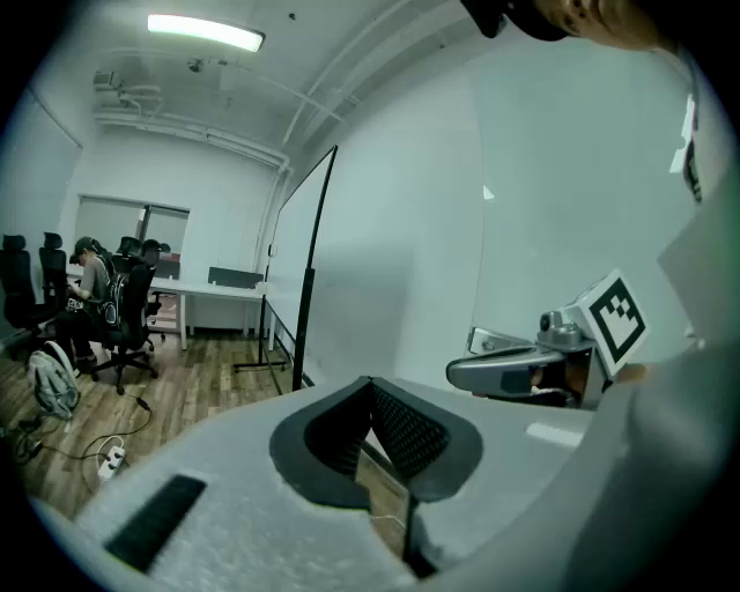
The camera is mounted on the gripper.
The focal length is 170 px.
Question: how much further is point (400, 264) than point (298, 340) from the cam
Answer: Point (400, 264) is 30.3 centimetres farther back.

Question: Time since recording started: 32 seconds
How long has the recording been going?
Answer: It has been going for 32 seconds.

Question: how about the whiteboard at (295, 238), is it farther than 50 centimetres from the camera
Write 1 for yes and 0 for no.
Answer: 1

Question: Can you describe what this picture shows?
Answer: A fisheye view past a gripper shows a white-walled office with a wooden floor, a person in a cap sitting among black office chairs, a long white table and a board on a stand.

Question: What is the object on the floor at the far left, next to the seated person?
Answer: A light-coloured backpack

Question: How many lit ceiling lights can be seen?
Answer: There is one lit ceiling light.

